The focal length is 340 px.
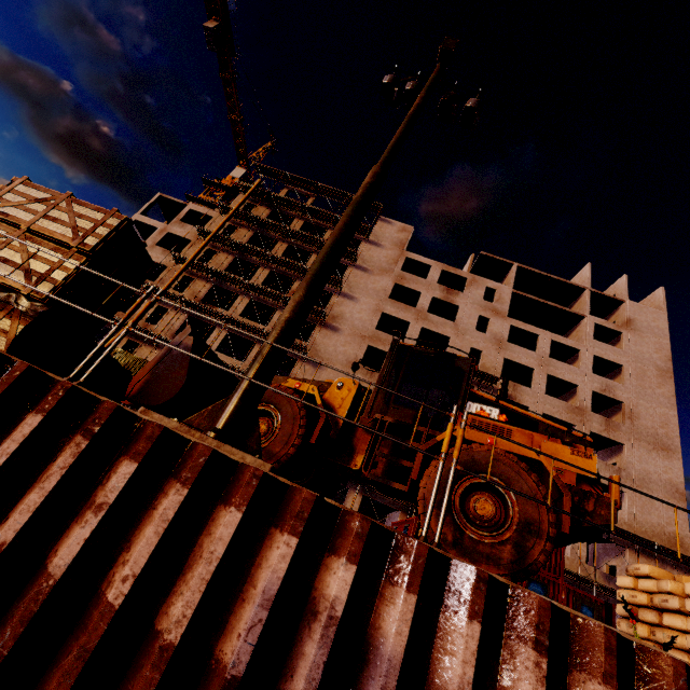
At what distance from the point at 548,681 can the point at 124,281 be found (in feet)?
23.9

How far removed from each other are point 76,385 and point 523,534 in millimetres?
5794

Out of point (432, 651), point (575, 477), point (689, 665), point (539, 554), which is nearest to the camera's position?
point (432, 651)

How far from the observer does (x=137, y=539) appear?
2.73 meters

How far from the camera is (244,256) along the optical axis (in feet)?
116

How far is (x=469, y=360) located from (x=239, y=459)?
18.7 ft

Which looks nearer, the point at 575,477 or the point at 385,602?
the point at 385,602

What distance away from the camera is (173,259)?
32.2 metres

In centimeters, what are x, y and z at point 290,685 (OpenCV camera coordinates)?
(-38, 235, 238)

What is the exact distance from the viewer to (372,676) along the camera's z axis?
243 cm

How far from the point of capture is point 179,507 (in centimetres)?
281

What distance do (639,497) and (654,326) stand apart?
18431 mm

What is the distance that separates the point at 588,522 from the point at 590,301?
4336 centimetres

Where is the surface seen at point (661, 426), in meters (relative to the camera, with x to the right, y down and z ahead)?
(27.26, 7.01, 29.72)

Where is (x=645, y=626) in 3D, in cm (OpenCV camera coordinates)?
(440, 413, 505)

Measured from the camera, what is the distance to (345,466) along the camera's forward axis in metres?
6.95

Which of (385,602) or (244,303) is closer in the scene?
(385,602)

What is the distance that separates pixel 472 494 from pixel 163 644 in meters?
4.35

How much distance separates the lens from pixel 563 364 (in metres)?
32.0

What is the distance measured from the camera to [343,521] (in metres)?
2.94

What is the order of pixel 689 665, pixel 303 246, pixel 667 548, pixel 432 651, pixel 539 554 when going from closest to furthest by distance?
pixel 432 651, pixel 689 665, pixel 539 554, pixel 667 548, pixel 303 246

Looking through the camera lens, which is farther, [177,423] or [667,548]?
[667,548]

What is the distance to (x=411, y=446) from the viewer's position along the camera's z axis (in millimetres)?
3557
